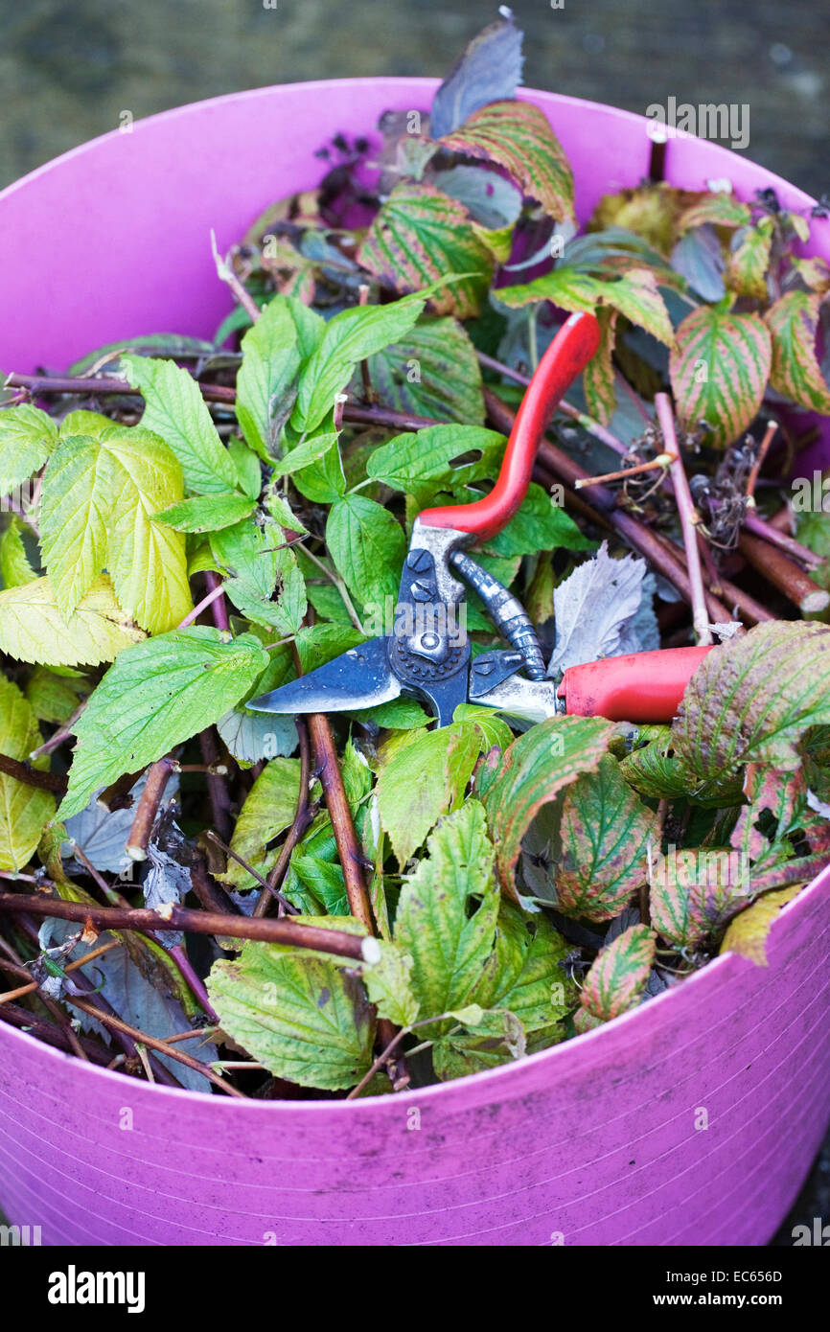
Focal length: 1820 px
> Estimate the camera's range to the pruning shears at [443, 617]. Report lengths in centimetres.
The pruning shears at [443, 617] sits about 75.9 cm away.
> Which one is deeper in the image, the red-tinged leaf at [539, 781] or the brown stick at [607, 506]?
The brown stick, by depth.
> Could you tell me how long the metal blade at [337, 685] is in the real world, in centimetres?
I'd put the metal blade at [337, 685] at 6.1 cm.
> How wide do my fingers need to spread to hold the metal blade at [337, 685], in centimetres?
Around 2.1 cm across.
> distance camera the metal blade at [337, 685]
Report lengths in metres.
Roughly 0.740 m from the viewpoint.
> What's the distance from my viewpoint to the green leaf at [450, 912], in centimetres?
Looks like 66.3 cm.
